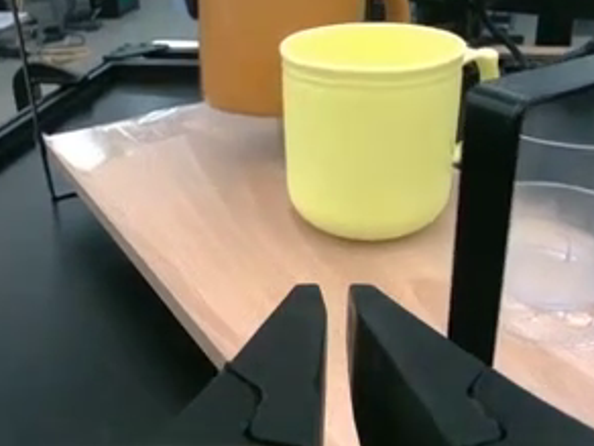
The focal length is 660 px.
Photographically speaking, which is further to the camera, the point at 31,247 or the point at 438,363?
the point at 31,247

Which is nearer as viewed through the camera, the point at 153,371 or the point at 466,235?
the point at 466,235

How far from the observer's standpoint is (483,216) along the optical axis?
11.6cm

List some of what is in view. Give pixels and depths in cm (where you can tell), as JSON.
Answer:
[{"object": "cups", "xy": [373, 129], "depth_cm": 29.2}, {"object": "glass cup", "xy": [574, 239]}]

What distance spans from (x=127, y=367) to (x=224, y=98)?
0.527 ft

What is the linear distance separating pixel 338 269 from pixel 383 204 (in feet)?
0.123

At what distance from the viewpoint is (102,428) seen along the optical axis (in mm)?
293

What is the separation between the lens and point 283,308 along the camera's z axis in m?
0.095

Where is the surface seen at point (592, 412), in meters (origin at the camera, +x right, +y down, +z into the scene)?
(0.102, 0.065, 0.232)

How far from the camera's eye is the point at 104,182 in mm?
407

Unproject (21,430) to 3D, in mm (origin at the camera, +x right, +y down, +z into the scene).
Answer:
(-124, 93, 293)

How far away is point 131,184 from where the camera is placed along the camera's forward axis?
404 millimetres

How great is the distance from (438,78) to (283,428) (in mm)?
248

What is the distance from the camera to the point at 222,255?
0.331 meters

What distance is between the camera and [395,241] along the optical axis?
1.100 ft

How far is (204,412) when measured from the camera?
0.211 feet

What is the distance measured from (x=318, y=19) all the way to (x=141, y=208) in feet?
0.477

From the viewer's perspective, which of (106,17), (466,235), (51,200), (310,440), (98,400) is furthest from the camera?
(106,17)
